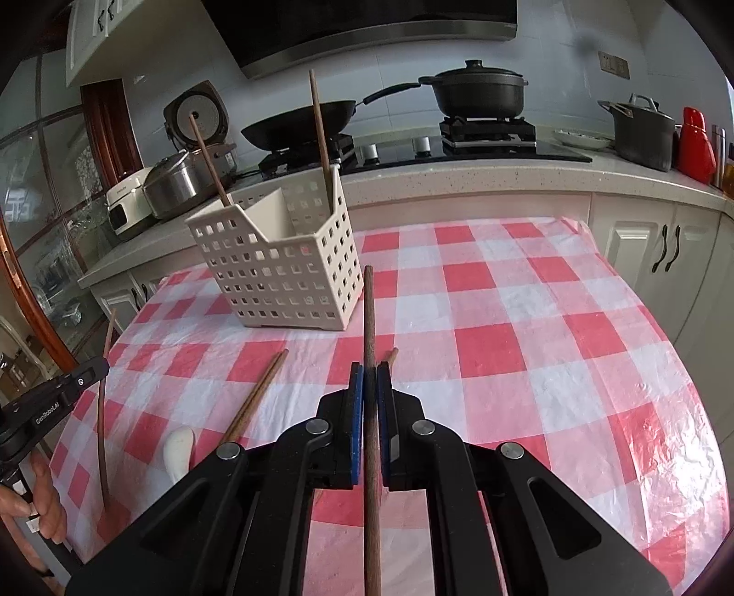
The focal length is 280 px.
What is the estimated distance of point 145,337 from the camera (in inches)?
14.22

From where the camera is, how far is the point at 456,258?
0.351 metres

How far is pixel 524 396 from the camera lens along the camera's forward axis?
0.589 feet

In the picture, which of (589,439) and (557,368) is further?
(557,368)

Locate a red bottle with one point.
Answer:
(696, 142)

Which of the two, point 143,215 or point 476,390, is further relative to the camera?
point 143,215

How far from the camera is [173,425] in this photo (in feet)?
0.706

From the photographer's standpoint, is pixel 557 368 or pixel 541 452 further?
pixel 557 368

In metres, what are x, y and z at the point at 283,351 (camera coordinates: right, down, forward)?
(-0.083, 0.053, 0.271)

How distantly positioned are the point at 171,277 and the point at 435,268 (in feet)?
1.866

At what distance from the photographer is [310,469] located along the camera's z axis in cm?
6.2

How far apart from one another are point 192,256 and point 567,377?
67.1 cm

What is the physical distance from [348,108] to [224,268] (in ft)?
1.759

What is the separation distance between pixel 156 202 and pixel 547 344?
986 mm

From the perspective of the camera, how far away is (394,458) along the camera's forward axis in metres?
0.065

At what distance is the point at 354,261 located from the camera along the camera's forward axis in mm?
304

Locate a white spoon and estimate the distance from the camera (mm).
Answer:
(180, 452), 178 mm

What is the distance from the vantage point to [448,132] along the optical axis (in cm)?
54.7

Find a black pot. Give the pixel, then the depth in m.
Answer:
(480, 92), 0.452 m

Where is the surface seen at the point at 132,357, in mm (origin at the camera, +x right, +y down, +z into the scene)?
(-365, 91, 323)
